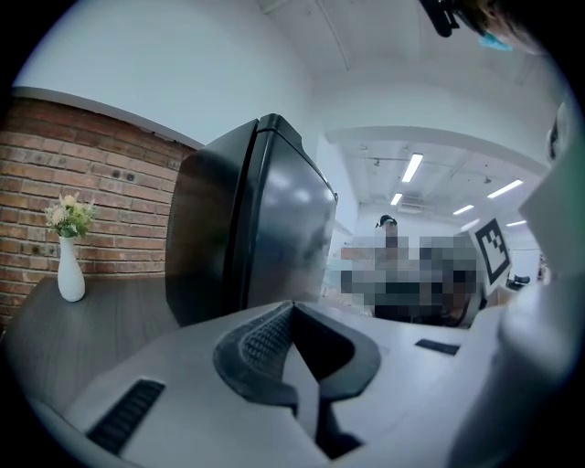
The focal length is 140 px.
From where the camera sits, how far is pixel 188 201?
0.829 feet

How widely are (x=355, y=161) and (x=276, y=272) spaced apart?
3826 millimetres

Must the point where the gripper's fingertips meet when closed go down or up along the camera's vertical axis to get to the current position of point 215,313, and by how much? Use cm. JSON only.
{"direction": "down", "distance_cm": 7.2}

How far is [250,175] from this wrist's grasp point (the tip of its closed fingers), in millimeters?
151

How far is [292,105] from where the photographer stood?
1.06 meters

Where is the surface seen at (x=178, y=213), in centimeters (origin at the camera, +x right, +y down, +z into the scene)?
(-28.5, -4.8, 28.4)

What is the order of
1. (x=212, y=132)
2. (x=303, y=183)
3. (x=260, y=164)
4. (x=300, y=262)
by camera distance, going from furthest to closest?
(x=212, y=132) → (x=300, y=262) → (x=303, y=183) → (x=260, y=164)

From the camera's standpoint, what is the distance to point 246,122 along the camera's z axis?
28.18 inches

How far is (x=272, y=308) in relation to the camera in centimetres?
9.4

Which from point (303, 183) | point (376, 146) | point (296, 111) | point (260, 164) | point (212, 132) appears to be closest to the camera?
point (260, 164)

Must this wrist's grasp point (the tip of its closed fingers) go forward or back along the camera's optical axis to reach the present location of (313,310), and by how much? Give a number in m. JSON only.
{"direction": "back", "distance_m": 0.019}

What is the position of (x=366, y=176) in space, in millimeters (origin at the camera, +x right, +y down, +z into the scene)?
(2221, -1713, 3767)

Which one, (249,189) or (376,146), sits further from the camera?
(376,146)

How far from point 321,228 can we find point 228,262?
0.816ft

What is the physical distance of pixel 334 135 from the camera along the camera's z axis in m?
1.28

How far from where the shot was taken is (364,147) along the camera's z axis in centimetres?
251.4

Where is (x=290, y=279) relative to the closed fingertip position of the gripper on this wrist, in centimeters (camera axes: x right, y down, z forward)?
(-1.4, 3.2, 13.5)

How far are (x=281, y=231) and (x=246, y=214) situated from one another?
2.50 inches

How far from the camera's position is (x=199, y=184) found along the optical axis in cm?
23.2

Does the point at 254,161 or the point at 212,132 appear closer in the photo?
the point at 254,161

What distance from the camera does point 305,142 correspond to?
1.20 m

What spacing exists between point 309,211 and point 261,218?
0.13 m

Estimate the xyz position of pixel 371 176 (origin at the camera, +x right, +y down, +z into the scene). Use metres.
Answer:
(2.349, -1.685, 3.660)

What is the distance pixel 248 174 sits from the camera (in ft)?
0.54

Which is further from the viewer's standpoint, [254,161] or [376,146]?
[376,146]

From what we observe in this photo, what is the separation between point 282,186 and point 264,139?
69 millimetres

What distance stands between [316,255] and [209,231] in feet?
0.84
